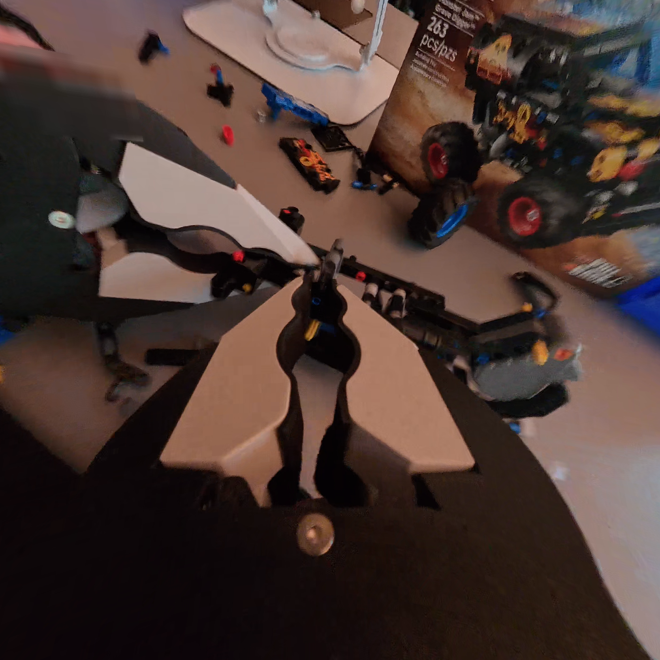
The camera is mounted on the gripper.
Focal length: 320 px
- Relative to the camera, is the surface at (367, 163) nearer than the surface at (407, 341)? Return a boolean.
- false
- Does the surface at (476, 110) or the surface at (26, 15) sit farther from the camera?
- The surface at (26, 15) is further.
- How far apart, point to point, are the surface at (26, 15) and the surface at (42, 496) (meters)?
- The distance is about 0.411 meters.
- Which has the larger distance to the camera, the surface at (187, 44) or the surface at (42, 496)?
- The surface at (187, 44), I'd say.
